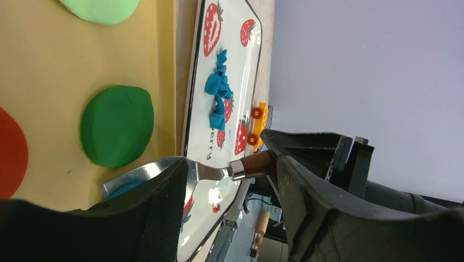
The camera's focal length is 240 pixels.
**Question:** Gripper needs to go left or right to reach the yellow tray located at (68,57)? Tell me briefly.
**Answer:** The answer is left.

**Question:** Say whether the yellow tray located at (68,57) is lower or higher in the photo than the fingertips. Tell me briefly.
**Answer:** The yellow tray located at (68,57) is higher in the photo.

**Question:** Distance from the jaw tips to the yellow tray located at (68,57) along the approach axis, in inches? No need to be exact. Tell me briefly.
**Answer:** Approximately 1 in.

